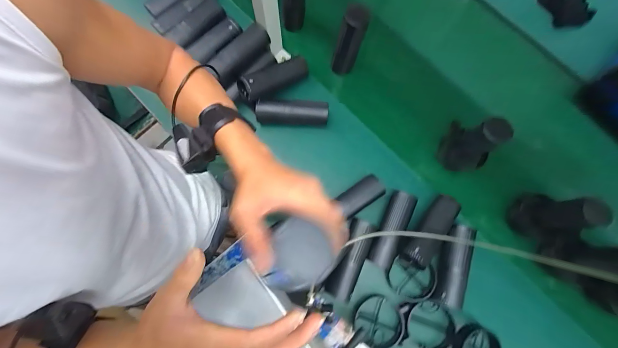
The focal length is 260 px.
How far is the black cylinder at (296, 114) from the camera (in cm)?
61.6
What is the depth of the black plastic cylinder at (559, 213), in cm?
52.8
